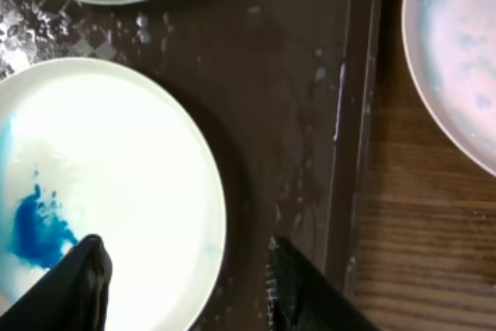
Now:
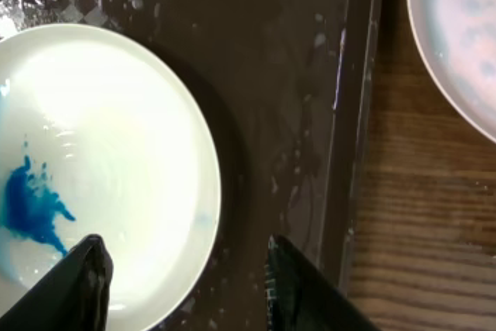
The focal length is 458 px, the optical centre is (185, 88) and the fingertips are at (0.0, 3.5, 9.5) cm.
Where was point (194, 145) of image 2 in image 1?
[200, 175]
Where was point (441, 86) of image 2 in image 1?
[438, 119]
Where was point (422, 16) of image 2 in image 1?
[417, 51]
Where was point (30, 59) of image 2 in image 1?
[41, 91]
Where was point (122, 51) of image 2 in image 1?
[130, 83]
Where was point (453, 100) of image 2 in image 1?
[449, 133]
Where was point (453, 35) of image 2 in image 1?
[448, 70]
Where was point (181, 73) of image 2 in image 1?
[187, 105]
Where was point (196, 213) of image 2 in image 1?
[202, 242]
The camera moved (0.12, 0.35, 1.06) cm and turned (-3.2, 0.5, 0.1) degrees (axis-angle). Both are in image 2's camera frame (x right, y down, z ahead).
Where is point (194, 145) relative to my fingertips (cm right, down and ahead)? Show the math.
In image 1: (200, 175)
Lens distortion: small
Without the rotation = (200, 175) rotated by (3.2, -0.5, -0.1) degrees = (196, 149)
Disparity in y = 149 - 145 = 4 px, too small to triangulate
Depth by eye ≈ 25.9 cm
Right of the camera = (x - centre x) · depth / focal length = (194 - 185) · 25.9 / 458 = 0.5 cm
Down from the camera = (y - centre y) · depth / focal length = (145 - 88) · 25.9 / 458 = 3.2 cm
From the fingertips = (right, down, depth) - fingertips = (0.5, 3.2, 25.9) - (0.0, 3.5, 9.5) = (0.5, -0.3, 16.4) cm
Between the fingers? no
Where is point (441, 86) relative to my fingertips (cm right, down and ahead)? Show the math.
In image 1: (438, 119)
Lens distortion: small
Without the rotation = (438, 119) rotated by (3.2, -0.5, -0.1) degrees = (432, 93)
Disparity in x = 432 - 441 = -9 px, too small to triangulate
Depth by eye ≈ 22.5 cm
Right of the camera = (x - centre x) · depth / focal length = (441 - 185) · 22.5 / 458 = 12.6 cm
Down from the camera = (y - centre y) · depth / focal length = (86 - 88) · 22.5 / 458 = -0.1 cm
From the fingertips = (right, down, depth) - fingertips = (12.6, -0.1, 22.5) - (0.0, 3.5, 9.5) = (12.6, -3.6, 13.0) cm
Between the fingers? no
